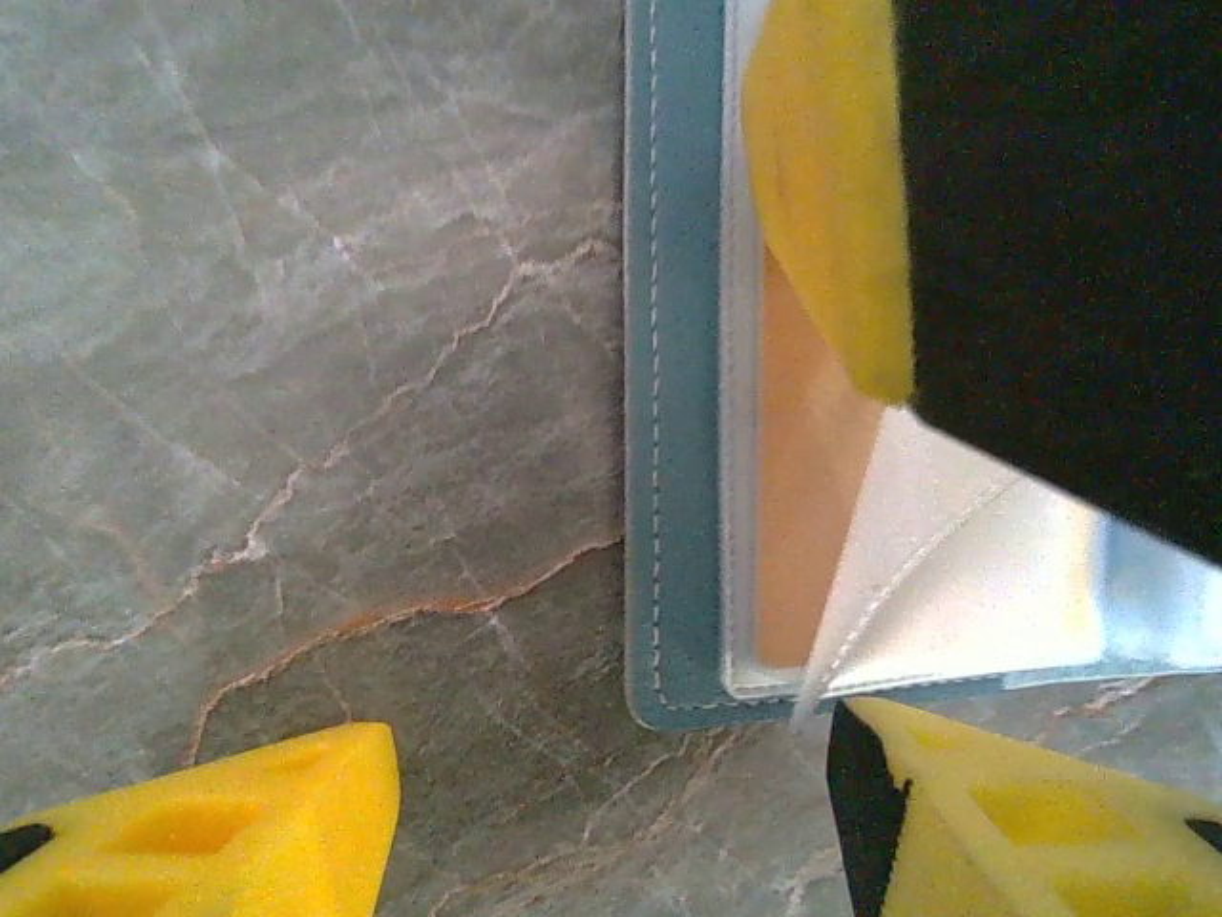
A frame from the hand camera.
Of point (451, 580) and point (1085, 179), point (451, 580) is lower.
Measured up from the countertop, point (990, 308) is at 59 mm.
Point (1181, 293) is 67 mm above the countertop.
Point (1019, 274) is 61 mm above the countertop.
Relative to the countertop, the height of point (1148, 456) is 64 mm.
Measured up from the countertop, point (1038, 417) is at 59 mm.
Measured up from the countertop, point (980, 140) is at 61 mm.
